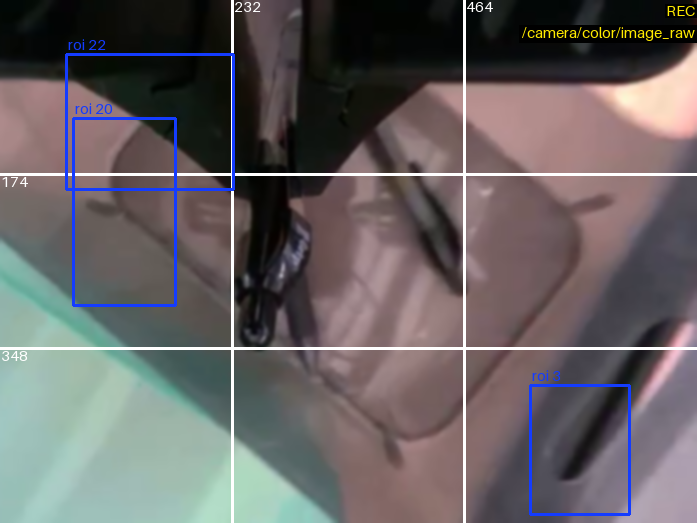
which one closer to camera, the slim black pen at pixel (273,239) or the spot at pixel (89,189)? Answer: slim black pen at pixel (273,239)
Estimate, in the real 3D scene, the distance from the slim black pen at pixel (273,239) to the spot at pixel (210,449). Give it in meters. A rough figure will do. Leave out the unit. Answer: 0.13
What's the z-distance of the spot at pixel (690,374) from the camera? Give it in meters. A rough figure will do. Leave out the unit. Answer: 0.19
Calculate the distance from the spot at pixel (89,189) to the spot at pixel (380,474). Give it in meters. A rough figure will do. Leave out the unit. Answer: 0.16
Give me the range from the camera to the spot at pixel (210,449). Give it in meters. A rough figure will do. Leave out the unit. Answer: 0.18
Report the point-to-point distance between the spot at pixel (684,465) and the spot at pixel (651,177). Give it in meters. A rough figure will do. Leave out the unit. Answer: 0.12
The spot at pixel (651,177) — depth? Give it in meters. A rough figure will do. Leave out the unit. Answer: 0.20
